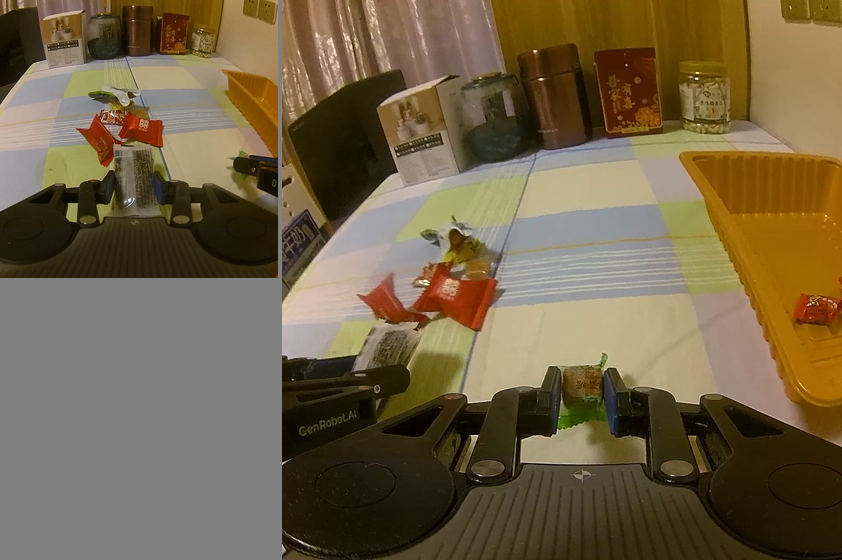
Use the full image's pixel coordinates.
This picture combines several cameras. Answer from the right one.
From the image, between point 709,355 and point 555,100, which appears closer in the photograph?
point 709,355

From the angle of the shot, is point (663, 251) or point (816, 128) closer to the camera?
point (663, 251)

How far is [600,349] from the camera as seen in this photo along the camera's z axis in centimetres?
21.7

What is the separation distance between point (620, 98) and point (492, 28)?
3.427 feet

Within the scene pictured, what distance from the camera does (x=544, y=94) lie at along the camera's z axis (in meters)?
0.495

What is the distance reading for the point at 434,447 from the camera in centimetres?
6.1

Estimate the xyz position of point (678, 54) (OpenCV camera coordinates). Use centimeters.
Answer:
(22.2, -45.5, 49.9)

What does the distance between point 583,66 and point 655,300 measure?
51.9 cm

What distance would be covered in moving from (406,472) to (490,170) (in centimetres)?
55.2

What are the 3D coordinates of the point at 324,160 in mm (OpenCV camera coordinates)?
(-712, -366, 724)

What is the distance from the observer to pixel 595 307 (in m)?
0.248

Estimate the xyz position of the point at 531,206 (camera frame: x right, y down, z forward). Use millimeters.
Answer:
(-39, -94, 403)

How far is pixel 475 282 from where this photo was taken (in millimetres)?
272

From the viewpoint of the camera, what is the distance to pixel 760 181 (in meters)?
0.280

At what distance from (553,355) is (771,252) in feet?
0.711

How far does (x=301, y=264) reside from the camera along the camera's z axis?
0.719 metres

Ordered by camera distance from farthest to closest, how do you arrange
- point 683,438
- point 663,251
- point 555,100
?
point 555,100
point 663,251
point 683,438

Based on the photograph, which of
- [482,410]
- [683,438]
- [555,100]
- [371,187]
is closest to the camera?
[683,438]

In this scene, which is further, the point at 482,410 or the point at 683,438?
the point at 482,410

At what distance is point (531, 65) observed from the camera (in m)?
0.468

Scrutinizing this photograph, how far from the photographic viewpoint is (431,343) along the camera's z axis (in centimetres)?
25.4

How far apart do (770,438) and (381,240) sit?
0.496 meters

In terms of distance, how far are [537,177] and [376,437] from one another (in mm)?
456
